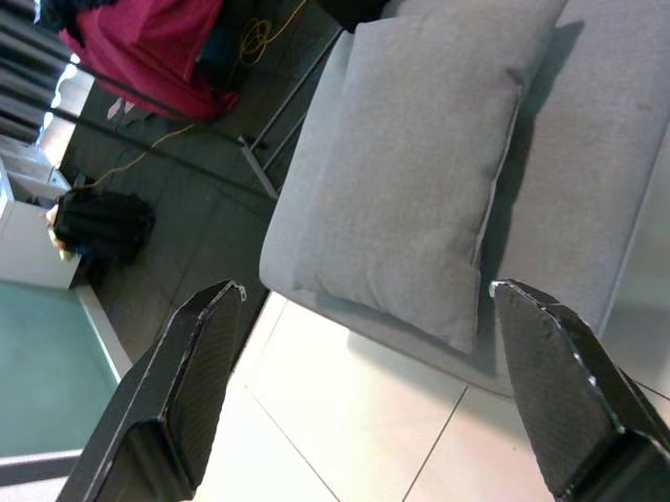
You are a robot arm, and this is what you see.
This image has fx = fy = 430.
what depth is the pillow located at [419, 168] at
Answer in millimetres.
~503 mm.

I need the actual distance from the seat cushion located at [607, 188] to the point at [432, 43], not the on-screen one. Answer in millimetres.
~263 mm.

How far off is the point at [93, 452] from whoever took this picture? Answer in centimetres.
~6.2 cm.

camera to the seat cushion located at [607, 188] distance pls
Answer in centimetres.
~48.0 cm.

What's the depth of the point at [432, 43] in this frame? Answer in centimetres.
~52.7 cm.

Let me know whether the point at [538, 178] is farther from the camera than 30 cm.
Yes.

